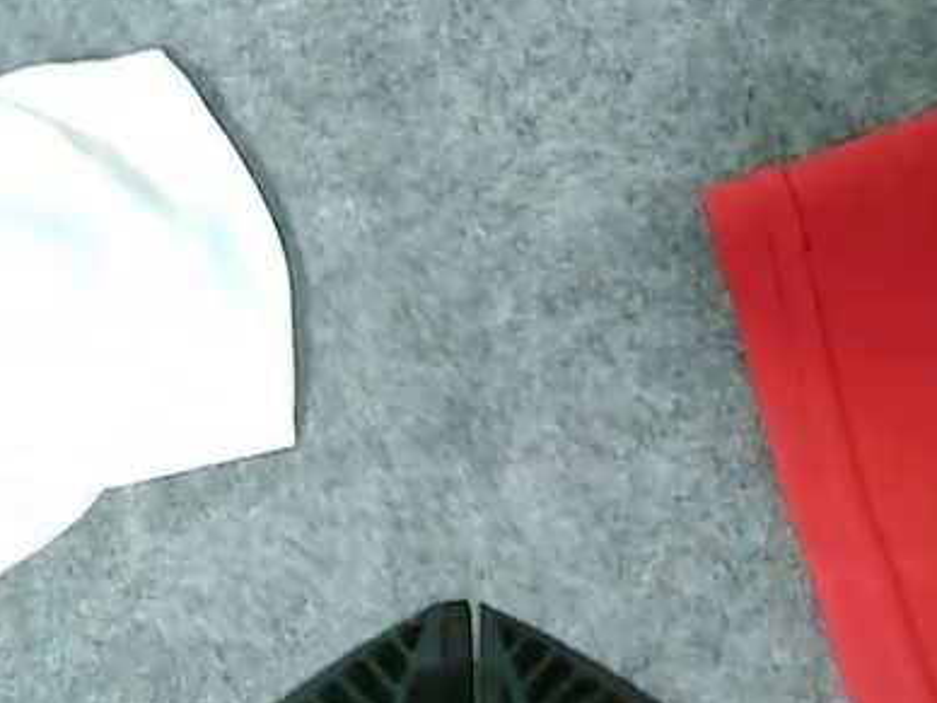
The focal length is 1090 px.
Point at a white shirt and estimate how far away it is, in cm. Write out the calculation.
Pixel: (6, 322)
Endpoints: (30, 68), (30, 554)
Span in the image = 554 - 68 = 486 px
Actual span ~ 11.2 cm
Distance = focal length * actual span / span in the image = 1090 * 11.2 / 486 = 25.1 cm
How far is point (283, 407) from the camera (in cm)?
24.2
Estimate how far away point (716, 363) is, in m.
0.227
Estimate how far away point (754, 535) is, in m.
0.227
